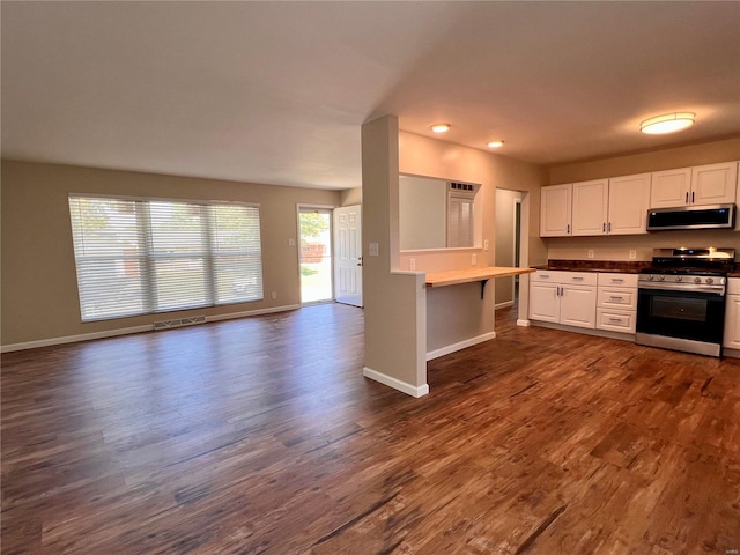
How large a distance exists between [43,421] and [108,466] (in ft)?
3.44

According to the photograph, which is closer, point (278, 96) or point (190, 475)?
point (190, 475)

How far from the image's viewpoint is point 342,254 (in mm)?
7652

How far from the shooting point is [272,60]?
2.13 metres

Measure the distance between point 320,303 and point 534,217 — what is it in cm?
442

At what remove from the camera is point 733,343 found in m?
3.75

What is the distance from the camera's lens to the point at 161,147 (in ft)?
13.1

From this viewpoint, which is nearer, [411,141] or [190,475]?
[190,475]

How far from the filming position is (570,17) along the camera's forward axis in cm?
178

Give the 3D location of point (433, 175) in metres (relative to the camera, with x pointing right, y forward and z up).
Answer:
(0.64, 3.74, 1.04)

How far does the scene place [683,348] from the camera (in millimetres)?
3988

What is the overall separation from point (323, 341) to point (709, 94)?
438 cm

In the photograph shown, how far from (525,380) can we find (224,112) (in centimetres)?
347

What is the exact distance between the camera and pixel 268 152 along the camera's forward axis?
14.0ft

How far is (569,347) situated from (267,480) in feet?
12.2

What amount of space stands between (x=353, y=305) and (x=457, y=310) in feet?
11.6

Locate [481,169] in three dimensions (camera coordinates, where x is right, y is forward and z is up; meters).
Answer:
(1.32, 4.35, 1.28)

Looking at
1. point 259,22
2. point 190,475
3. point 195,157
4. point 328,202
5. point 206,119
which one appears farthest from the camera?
point 328,202

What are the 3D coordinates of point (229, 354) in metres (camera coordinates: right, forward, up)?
(-1.65, 4.31, -0.90)

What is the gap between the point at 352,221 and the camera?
286 inches

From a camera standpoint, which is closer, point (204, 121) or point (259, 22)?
point (259, 22)

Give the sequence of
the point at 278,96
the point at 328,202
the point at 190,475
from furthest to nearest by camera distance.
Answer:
the point at 328,202, the point at 278,96, the point at 190,475

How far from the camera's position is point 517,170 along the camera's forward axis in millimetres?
4930
